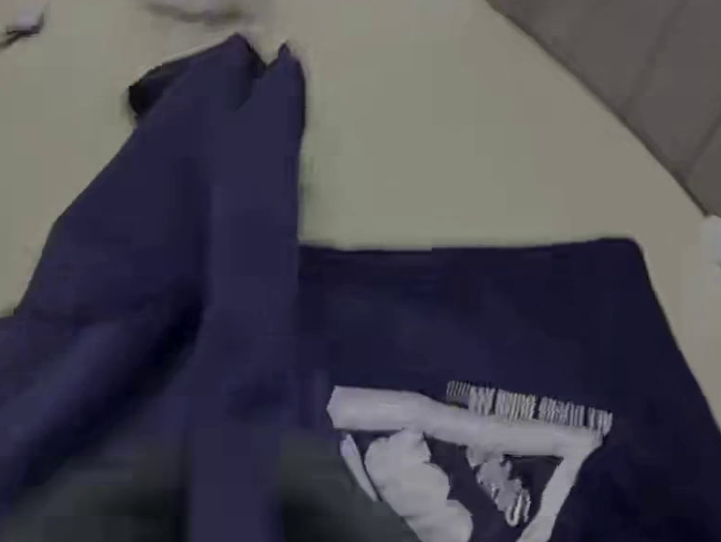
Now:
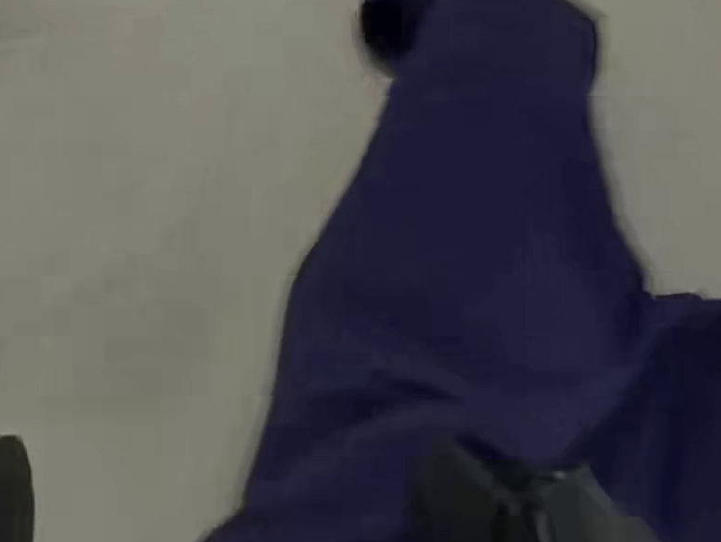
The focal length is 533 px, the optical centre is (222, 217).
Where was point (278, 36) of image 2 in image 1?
[89, 108]
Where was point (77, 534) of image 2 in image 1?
out of view
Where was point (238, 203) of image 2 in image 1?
[45, 194]
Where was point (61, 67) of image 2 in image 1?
out of view
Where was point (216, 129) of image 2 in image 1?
[41, 159]
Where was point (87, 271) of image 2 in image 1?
out of view
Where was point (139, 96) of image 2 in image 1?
[2, 140]
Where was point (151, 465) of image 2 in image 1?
out of view
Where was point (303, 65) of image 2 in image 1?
[99, 125]
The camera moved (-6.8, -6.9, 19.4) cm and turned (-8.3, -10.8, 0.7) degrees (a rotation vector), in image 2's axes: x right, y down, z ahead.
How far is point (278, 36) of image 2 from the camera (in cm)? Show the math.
Same point in image 1: (89, 108)
Lens distortion: too large to triangulate
Depth by eye ≈ 29.1 cm
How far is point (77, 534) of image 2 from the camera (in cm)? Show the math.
Same point in image 1: out of view, so can't triangulate
Depth by eye ≈ 14.2 cm
